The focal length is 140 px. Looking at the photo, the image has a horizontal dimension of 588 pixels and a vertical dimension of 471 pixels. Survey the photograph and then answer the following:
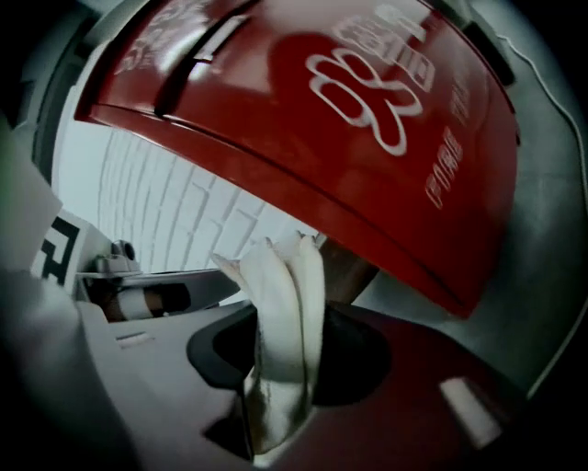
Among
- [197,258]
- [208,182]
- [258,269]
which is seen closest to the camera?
[258,269]

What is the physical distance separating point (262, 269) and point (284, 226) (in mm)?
206

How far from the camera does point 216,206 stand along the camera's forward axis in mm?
297

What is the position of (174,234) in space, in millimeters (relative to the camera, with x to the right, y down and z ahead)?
(-326, 10, 315)

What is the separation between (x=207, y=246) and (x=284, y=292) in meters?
0.319

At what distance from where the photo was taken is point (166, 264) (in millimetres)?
342

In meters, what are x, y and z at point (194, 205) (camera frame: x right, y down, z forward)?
(-0.239, -0.061, 0.295)

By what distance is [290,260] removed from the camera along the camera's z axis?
0.102m

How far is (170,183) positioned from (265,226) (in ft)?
0.915

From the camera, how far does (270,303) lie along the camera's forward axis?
0.084 m

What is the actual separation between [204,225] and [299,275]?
31.0cm

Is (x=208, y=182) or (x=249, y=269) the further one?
(x=208, y=182)

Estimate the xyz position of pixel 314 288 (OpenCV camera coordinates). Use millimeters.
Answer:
(15, 39, 90)

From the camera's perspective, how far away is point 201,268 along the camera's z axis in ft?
1.105

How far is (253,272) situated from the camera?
0.334 feet

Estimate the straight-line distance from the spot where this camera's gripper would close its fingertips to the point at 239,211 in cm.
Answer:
24.4

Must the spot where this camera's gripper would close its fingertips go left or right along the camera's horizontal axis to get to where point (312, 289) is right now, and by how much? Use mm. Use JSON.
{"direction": "right", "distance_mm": 21}

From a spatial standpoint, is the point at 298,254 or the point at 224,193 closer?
the point at 298,254

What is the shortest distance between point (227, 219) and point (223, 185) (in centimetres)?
7.8

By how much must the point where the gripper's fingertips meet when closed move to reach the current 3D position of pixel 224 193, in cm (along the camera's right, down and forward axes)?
(-14.7, -13.6, 18.4)

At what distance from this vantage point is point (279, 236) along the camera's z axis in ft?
1.011

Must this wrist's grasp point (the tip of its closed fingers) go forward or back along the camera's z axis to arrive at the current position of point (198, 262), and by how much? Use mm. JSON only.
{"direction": "forward", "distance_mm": 227}

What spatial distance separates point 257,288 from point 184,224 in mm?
337

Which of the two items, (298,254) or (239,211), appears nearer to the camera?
(298,254)

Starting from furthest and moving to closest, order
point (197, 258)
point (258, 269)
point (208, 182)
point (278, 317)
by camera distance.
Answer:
point (197, 258)
point (208, 182)
point (258, 269)
point (278, 317)

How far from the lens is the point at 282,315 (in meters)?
0.078

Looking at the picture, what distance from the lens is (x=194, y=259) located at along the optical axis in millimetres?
333
